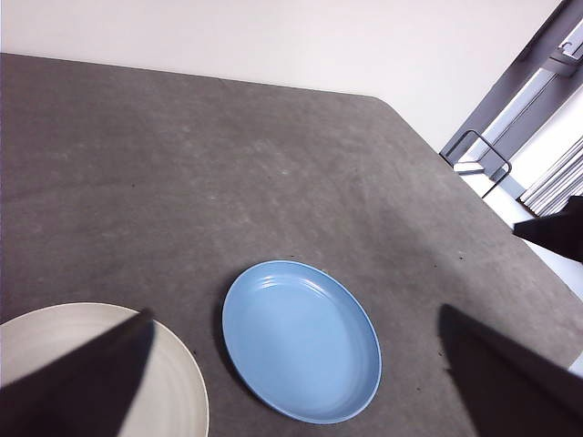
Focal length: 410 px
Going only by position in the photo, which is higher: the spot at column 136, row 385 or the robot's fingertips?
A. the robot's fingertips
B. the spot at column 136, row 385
A
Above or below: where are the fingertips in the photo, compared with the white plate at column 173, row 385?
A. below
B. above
B
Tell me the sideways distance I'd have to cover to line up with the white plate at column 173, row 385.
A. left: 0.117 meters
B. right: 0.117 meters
A
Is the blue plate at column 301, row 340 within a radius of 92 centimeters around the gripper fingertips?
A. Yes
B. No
A
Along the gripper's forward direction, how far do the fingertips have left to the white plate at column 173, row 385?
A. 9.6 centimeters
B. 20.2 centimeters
B
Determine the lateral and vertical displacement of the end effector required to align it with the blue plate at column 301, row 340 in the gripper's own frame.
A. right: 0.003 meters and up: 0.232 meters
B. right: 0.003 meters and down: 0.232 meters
B
